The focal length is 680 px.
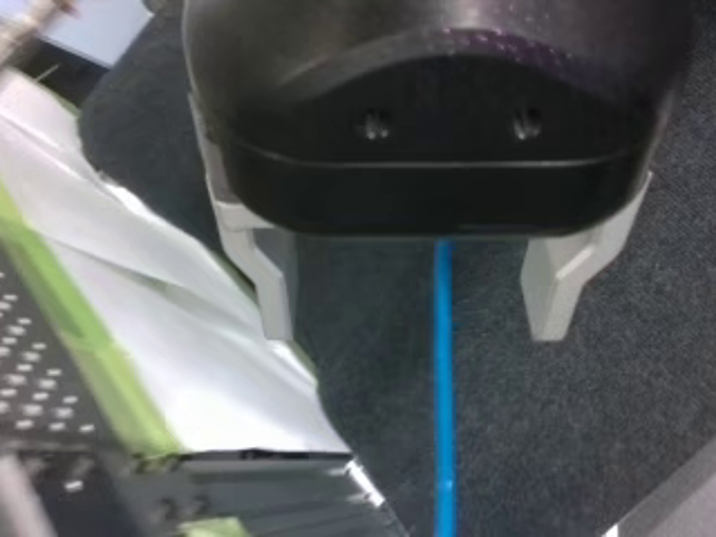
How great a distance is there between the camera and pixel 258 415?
55.0 cm

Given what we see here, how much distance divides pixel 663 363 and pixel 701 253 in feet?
0.347

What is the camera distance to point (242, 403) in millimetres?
542

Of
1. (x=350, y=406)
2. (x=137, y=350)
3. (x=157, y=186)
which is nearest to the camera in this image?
(x=137, y=350)

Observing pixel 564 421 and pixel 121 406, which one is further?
pixel 564 421

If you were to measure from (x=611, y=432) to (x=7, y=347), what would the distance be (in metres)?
0.487

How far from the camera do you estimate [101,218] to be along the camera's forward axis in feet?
2.250

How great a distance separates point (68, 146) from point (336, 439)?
0.478 m

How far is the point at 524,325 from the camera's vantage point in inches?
25.82

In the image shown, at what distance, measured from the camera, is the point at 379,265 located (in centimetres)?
80.4

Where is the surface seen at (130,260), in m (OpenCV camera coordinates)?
(-0.204, -0.007, 0.614)

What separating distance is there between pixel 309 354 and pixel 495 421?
29.8cm

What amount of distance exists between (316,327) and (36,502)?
1.973 feet

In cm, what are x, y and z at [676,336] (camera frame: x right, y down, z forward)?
(28.4, 6.1, 60.5)

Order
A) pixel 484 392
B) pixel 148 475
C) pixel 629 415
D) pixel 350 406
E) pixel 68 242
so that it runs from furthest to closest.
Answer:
pixel 350 406
pixel 484 392
pixel 629 415
pixel 68 242
pixel 148 475

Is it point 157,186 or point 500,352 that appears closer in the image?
point 500,352

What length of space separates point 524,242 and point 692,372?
0.191 metres

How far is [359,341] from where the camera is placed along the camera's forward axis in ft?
2.435

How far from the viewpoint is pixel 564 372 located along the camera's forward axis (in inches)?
24.76

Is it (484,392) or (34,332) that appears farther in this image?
(484,392)

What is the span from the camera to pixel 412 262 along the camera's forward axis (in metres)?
0.753

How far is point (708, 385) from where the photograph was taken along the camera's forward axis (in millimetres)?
587

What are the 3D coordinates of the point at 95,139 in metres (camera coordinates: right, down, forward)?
(-0.337, -0.165, 0.881)
